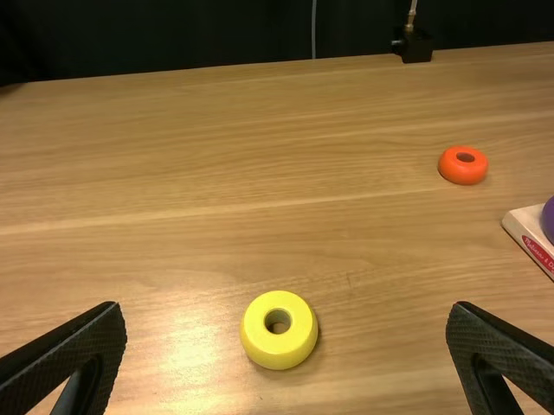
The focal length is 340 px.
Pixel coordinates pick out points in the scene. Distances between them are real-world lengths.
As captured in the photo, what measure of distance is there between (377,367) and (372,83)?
0.408 metres

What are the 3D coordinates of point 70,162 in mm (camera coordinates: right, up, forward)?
(-235, 48, 377)

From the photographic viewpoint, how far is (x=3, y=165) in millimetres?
380

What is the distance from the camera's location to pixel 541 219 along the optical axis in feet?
0.837

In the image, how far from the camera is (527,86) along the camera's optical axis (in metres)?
0.467

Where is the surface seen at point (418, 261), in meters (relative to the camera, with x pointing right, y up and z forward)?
(0.106, -0.043, 0.258)

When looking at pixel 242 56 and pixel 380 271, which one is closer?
pixel 380 271

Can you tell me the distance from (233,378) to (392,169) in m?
0.245

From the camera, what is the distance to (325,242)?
276 millimetres

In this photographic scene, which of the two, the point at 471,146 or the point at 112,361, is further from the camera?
the point at 471,146

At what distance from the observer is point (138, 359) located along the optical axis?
0.696 feet

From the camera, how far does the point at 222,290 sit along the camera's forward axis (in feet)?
0.810

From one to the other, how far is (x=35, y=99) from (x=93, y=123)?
0.147 metres

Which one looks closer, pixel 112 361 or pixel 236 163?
pixel 112 361

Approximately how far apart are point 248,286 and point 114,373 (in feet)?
0.569

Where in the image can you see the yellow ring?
(279, 348)

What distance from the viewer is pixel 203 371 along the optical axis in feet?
0.673

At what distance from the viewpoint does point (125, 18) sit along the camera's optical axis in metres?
0.552
